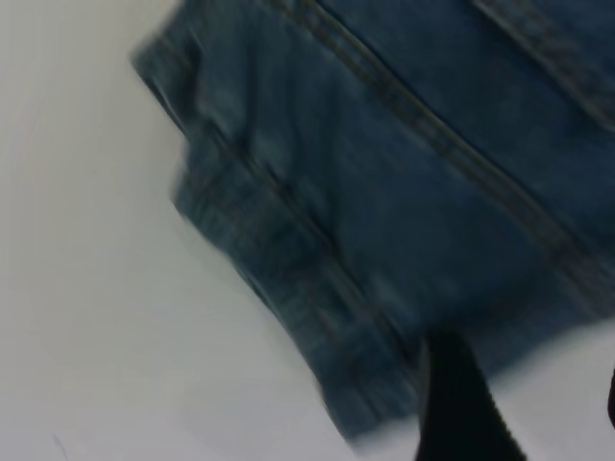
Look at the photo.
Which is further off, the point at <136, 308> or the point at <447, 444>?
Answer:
The point at <136, 308>.
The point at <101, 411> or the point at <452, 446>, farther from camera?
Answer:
The point at <101, 411>.
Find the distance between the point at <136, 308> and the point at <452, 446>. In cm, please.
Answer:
20.6 cm.
